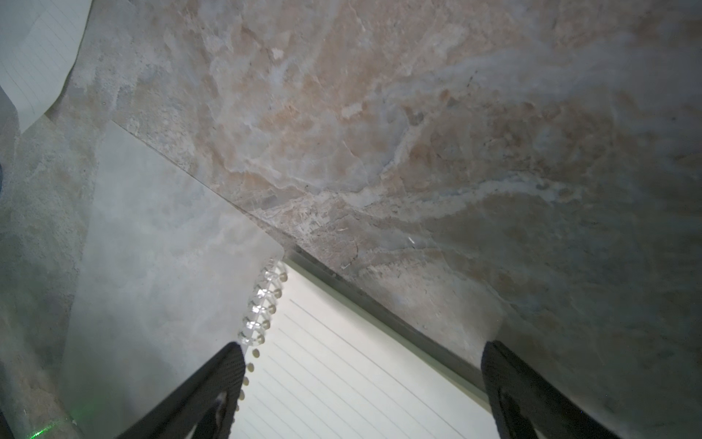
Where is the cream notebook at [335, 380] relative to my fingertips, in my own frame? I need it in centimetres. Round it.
Left by 1cm; down by 4cm; forward by 2cm.

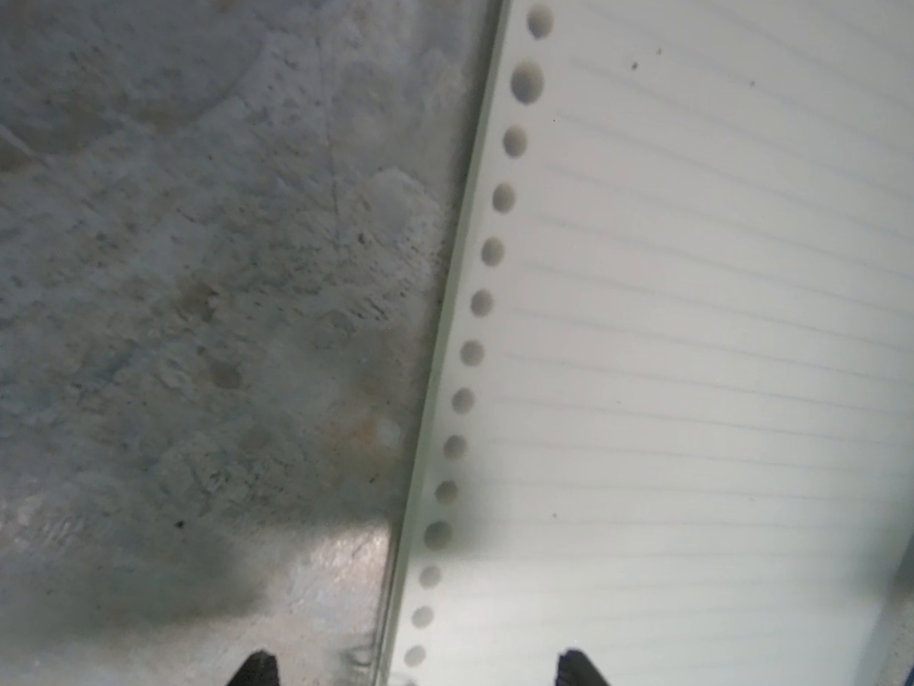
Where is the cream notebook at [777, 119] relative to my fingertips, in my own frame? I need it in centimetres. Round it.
Right by 8cm; up by 9cm; forward by 7cm.

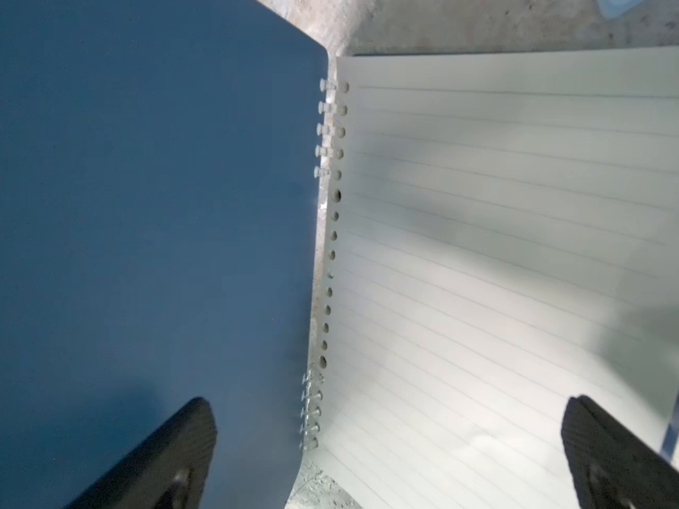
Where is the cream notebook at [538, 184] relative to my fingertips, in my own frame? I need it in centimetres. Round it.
Right by 5cm; up by 4cm; forward by 5cm.

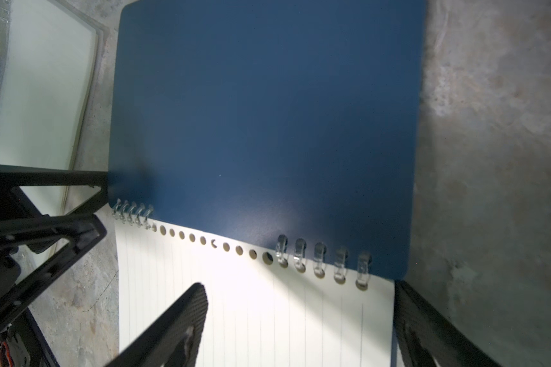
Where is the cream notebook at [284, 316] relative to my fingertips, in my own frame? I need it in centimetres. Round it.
Left by 0cm; down by 3cm; forward by 1cm.

